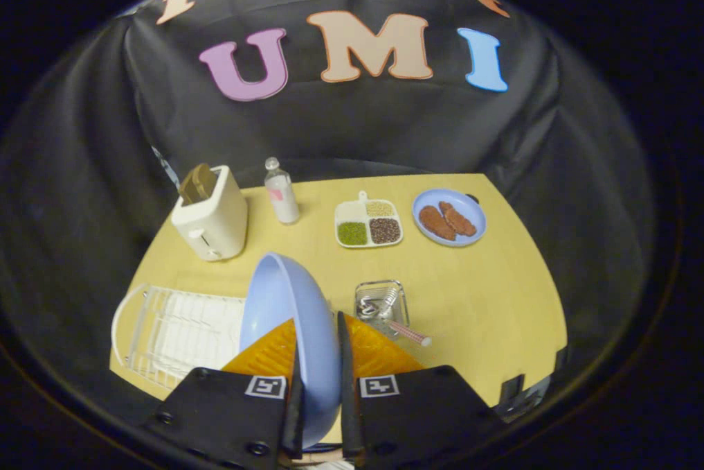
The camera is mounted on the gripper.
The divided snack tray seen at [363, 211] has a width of 16.7 cm.
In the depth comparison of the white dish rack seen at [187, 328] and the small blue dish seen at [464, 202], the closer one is the white dish rack.
